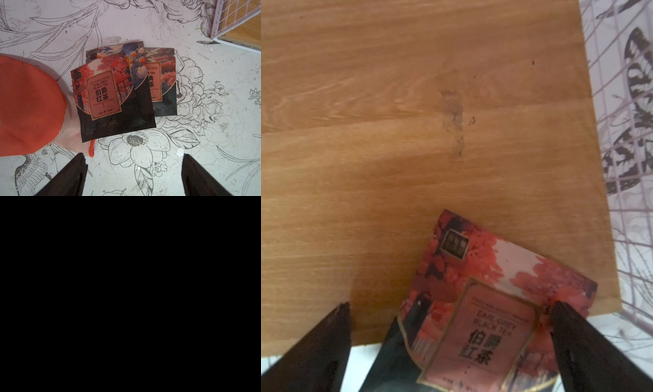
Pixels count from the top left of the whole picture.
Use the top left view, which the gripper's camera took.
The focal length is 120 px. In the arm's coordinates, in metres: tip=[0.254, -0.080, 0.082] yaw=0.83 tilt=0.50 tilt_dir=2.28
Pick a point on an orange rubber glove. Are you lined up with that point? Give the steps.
Orange rubber glove: pixel (13, 107)
Where the gripper would land: (131, 131)
Error right in the picture: about -0.146 m
Error up in the picture: about 0.033 m
Picture right, in the arm's axes = (cos(yaw), sin(yaw)) = (cos(0.83), sin(0.83)) = (0.675, 0.738)
Picture up, in the arm's axes = (-sin(yaw), cos(yaw)) = (-0.738, 0.675)
Move = error right * picture right + error up * picture up = -0.146 * (0.675, 0.738) + 0.033 * (-0.738, 0.675) = (-0.123, -0.085) m
New position = tip + move = (0.254, -0.080) + (-0.123, -0.085) = (0.131, -0.165) m
Distance to move = sqrt((-0.123)^2 + (-0.085)^2) = 0.150 m
Lined up (within 0.02 m)? 0.150 >= 0.02, so no
